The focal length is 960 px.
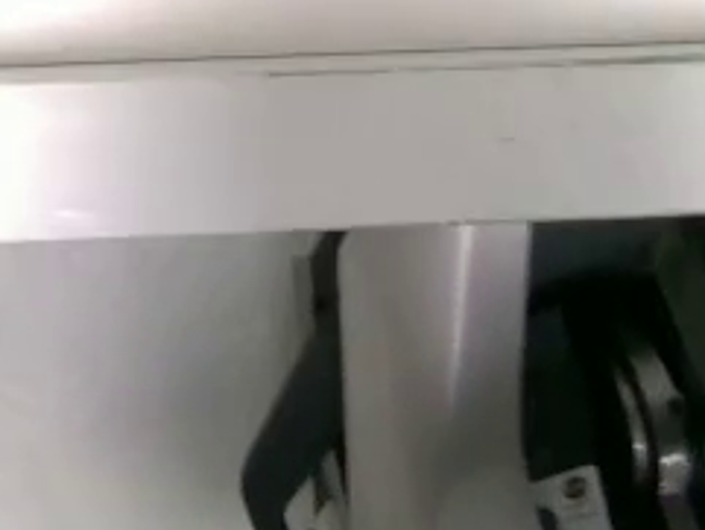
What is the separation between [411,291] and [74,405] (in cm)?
32.5

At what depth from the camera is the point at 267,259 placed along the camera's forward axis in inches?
26.16

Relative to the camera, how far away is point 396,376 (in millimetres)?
480

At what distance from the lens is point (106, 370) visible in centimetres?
67.1

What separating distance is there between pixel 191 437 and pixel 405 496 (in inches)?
10.10

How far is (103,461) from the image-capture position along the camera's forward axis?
2.267 feet

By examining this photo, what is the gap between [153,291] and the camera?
0.658 meters

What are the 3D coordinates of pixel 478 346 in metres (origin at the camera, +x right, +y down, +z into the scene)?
(0.055, 0.038, 0.449)

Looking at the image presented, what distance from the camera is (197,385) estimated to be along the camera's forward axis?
0.684 metres

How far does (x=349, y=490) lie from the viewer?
0.526 m

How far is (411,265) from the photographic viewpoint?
46.0 cm

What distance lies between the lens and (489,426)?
1.513 ft

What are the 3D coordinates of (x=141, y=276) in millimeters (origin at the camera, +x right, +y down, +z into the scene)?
(-148, 8, 654)

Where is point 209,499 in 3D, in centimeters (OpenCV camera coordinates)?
(-11.0, 17.7, 71.2)
